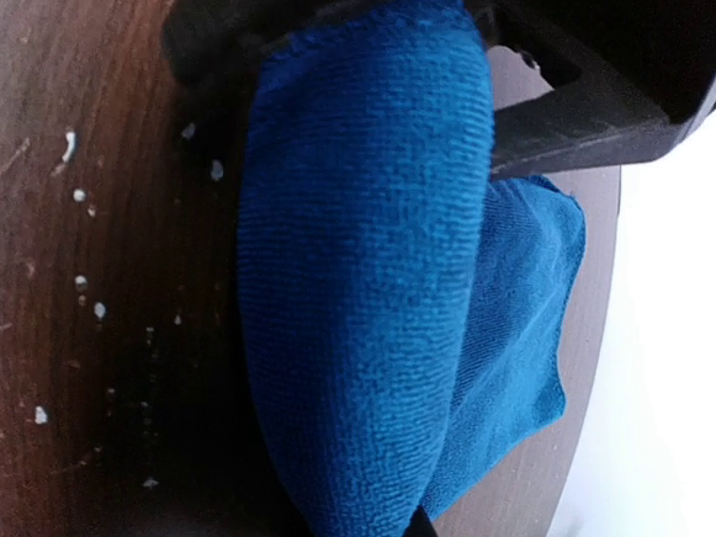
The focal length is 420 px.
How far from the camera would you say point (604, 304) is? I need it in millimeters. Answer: 454
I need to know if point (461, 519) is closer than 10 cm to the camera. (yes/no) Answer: No.
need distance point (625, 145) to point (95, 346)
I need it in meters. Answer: 0.112
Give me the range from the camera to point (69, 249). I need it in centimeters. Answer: 6.0
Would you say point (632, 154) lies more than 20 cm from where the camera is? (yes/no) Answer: No.
